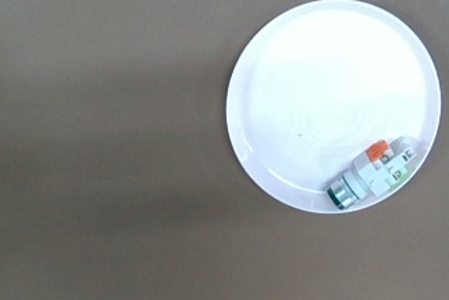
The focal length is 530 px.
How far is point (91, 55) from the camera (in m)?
0.465
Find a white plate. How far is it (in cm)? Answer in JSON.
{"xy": [337, 77], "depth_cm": 46.3}
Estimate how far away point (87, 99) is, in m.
0.479
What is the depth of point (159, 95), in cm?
47.7
